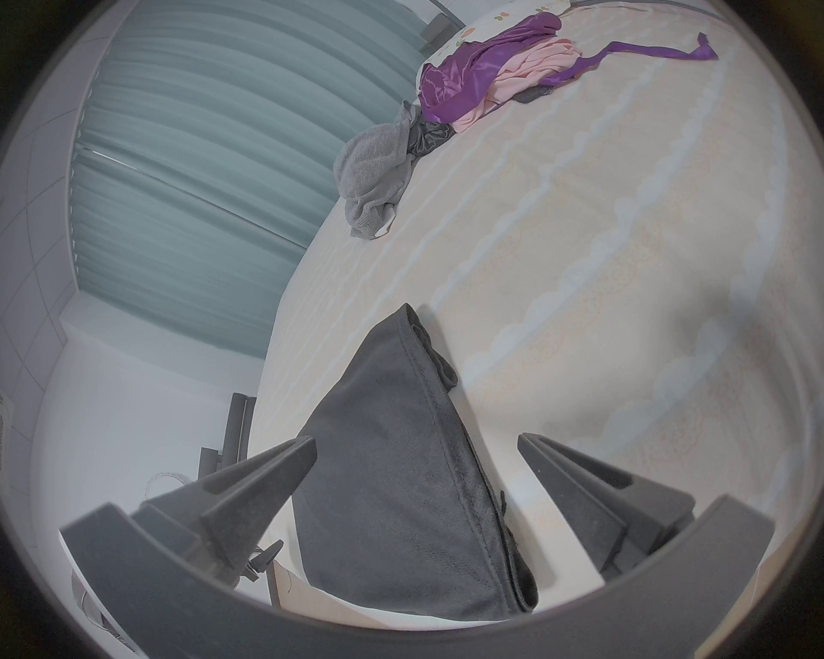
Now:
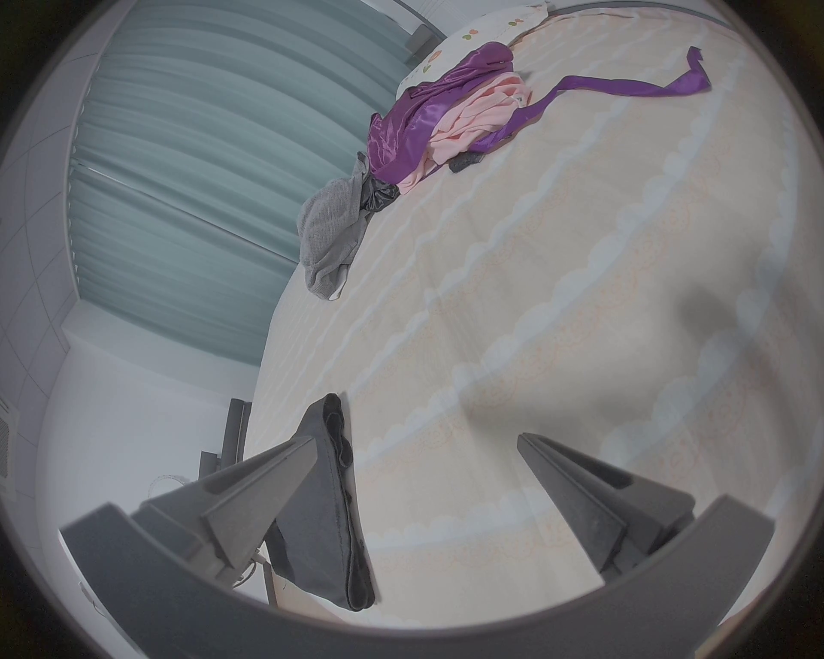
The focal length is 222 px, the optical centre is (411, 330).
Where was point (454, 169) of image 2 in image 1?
[523, 101]
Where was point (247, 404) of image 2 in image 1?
[251, 399]
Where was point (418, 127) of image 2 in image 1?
[483, 68]
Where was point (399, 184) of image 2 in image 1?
[456, 122]
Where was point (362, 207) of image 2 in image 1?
[409, 151]
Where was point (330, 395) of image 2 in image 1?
[407, 307]
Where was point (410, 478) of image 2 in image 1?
[594, 344]
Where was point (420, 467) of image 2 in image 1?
[607, 320]
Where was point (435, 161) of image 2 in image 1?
[496, 101]
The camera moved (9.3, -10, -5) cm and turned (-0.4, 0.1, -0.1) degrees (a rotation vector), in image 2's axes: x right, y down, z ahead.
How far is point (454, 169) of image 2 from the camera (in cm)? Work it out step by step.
Same point in image 1: (523, 101)
Lens distortion: too large to triangulate
Depth ≈ 22.9 cm
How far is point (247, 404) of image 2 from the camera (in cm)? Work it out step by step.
Same point in image 1: (251, 399)
Lens distortion: too large to triangulate
Depth ≈ 209.2 cm
